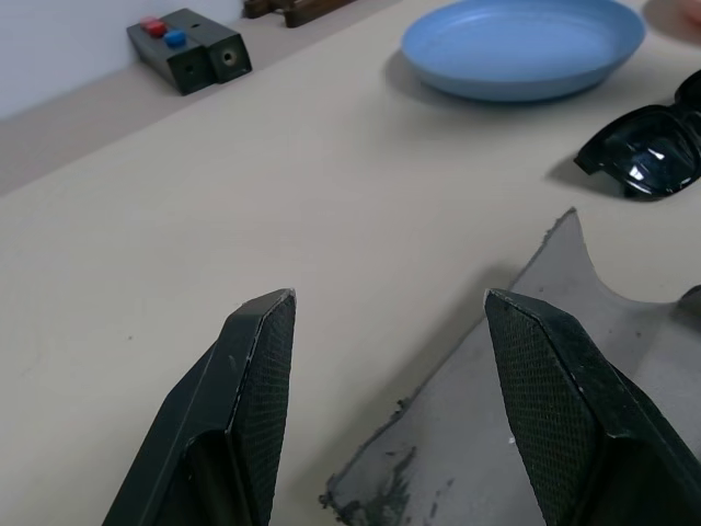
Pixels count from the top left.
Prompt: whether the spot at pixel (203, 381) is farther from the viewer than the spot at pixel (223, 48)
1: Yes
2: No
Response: 2

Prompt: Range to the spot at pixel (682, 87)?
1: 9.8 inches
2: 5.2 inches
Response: 1

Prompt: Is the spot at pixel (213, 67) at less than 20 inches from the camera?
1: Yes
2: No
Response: 1

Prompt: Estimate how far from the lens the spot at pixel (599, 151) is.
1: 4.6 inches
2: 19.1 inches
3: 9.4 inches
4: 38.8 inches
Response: 3

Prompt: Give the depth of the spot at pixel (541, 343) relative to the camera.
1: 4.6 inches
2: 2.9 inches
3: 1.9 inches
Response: 2

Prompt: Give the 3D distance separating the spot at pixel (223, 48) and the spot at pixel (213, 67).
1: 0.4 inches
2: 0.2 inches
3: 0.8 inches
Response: 3

